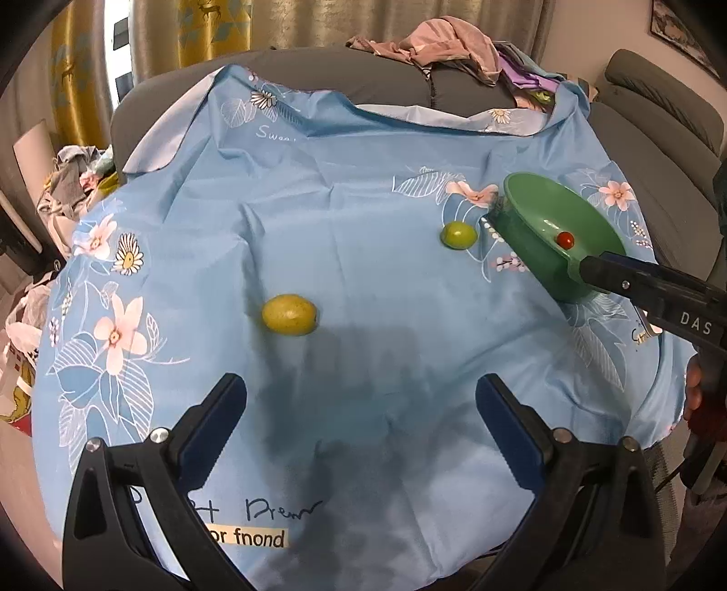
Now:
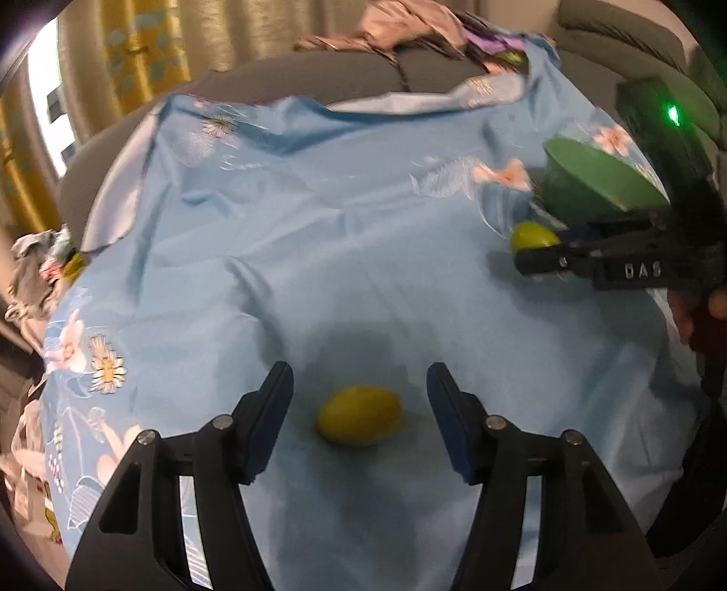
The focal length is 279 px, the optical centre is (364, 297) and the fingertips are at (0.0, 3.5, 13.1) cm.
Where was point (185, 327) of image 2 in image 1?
[196, 240]
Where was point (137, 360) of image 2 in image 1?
[153, 257]
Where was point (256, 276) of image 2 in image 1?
[256, 219]
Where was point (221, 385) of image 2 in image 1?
[209, 282]
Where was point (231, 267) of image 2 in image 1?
[241, 207]
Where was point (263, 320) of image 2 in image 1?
[251, 247]
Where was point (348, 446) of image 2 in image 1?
[276, 332]
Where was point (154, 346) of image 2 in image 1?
[170, 248]
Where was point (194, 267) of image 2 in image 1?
[214, 202]
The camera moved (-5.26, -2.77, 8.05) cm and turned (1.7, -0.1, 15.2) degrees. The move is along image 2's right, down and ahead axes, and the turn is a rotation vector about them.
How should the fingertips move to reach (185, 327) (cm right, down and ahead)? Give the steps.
Match in image 1: (196, 240)
Lens distortion: too large to triangulate
Depth by eye: about 17.3 cm
Right of the camera: about -13.1 cm
Down from the camera: about 2.2 cm
From the fingertips = (right, down, depth) - fingertips = (-13.1, 2.2, 17.3) - (0.0, 3.5, 13.1) = (-13.1, -1.3, 4.2) cm
Would the fingertips close on that exact spot? no
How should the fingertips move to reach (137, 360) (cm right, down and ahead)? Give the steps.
Match in image 1: (153, 257)
Lens distortion: too large to triangulate
Depth by eye: about 17.3 cm
Right of the camera: about -19.1 cm
Down from the camera: about 5.4 cm
From the fingertips = (right, down, depth) - fingertips = (-19.1, 5.4, 17.3) - (0.0, 3.5, 13.1) = (-19.1, 1.9, 4.2) cm
Would the fingertips close on that exact spot? no
